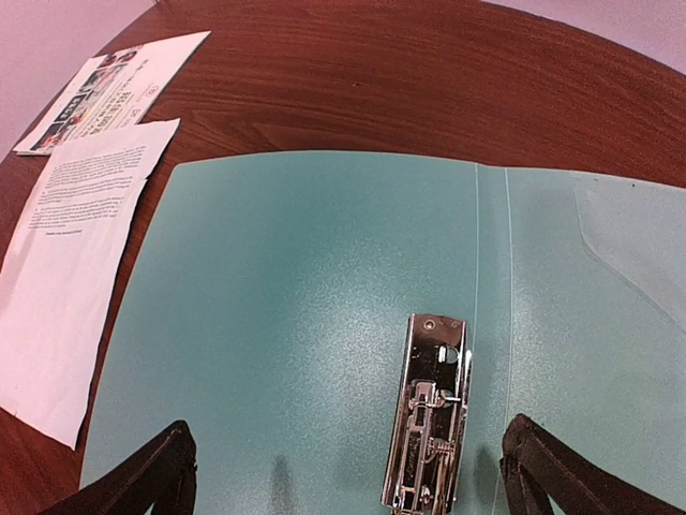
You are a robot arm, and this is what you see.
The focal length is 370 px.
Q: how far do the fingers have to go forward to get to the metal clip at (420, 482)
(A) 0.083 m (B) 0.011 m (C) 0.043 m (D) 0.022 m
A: D
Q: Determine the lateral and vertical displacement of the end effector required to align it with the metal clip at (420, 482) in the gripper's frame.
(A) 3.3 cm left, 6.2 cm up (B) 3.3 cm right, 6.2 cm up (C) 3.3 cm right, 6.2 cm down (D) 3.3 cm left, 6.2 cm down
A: C
